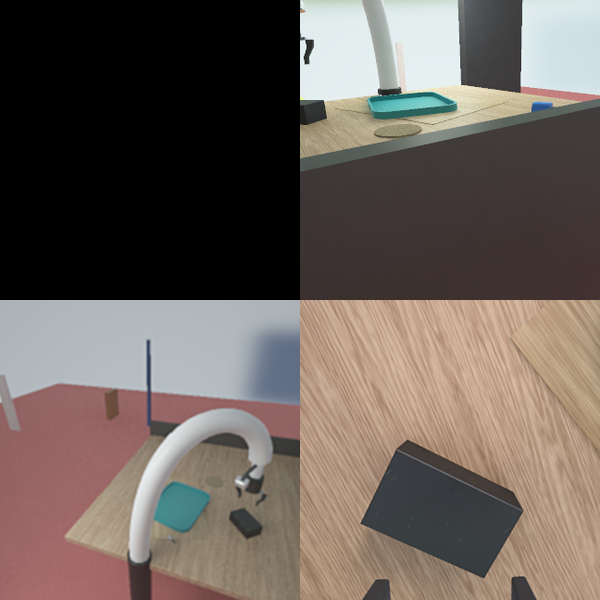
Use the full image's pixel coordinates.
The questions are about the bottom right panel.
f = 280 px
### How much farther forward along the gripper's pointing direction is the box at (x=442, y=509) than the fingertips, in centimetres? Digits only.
8.8

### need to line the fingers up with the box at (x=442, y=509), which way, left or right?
left

